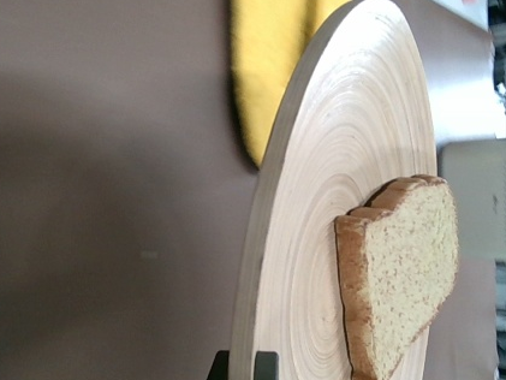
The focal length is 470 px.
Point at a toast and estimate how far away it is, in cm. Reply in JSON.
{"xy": [405, 275], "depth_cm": 30.2}
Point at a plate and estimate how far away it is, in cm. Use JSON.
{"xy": [355, 154], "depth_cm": 26.7}
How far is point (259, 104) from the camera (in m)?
0.45
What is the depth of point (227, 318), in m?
0.44
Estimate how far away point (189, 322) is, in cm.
40.3
